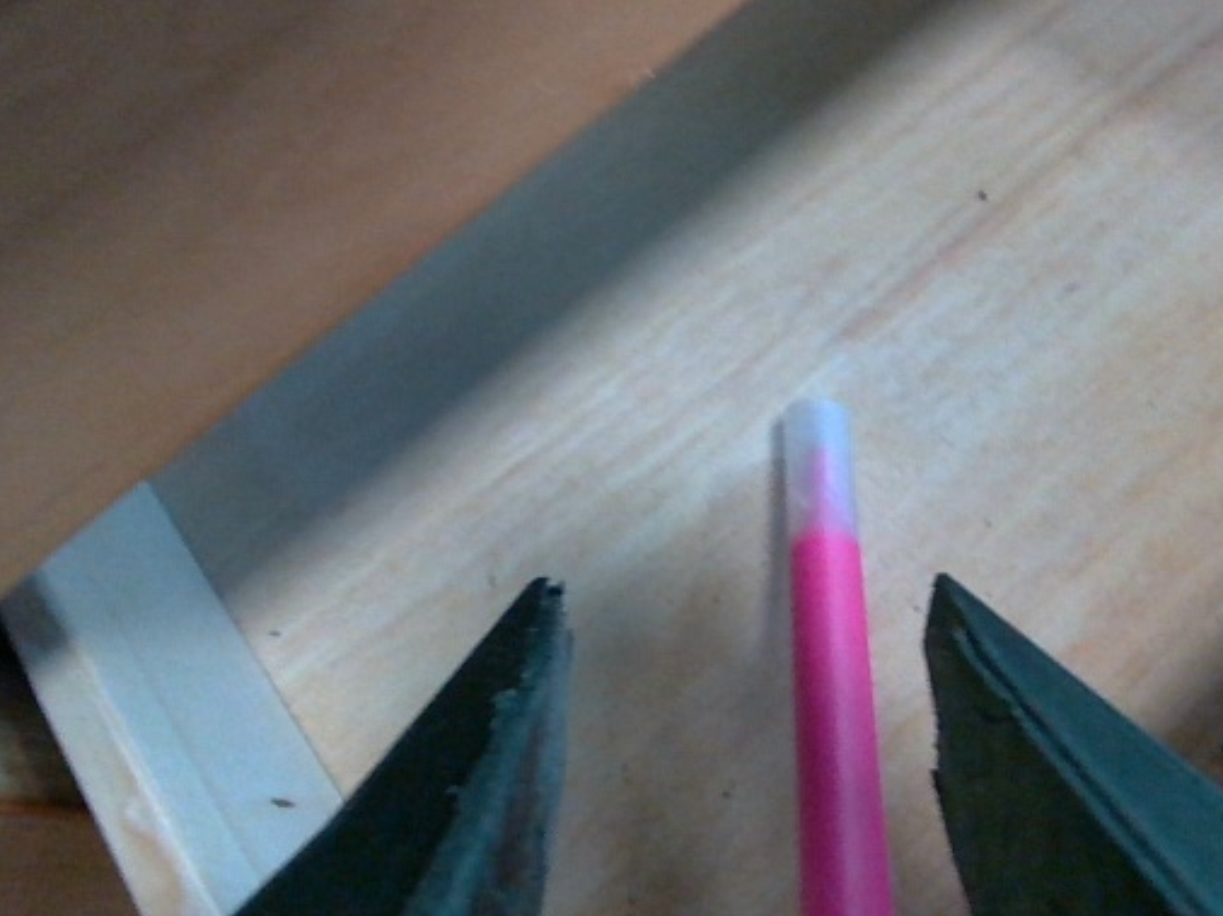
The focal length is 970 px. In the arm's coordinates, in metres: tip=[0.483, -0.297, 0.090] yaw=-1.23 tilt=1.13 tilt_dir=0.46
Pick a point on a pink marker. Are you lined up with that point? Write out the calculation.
Pink marker: pixel (847, 888)
Going straight down, the gripper lands at: (777, 785)
Offset right in the picture ≈ 0.009 m
Offset up in the picture ≈ -0.016 m
Picture right, in the arm's axes = (cos(yaw), sin(yaw)) = (cos(-1.23), sin(-1.23)) = (0.334, -0.942)
Picture up, in the arm's axes = (-sin(yaw), cos(yaw)) = (0.942, 0.334)
Move = offset right × picture right + offset up × picture up = 0.009 × (0.334, -0.942) + (-0.016) × (0.942, 0.334) = (-0.012, -0.014) m
Goal = tip + move = (0.483, -0.297) + (-0.012, -0.014) = (0.471, -0.311) m
Length of the move = √((-0.012)² + (-0.014)²) = 0.018 m
Lined up (within 0.02 m)? 0.018 < 0.02, so yes
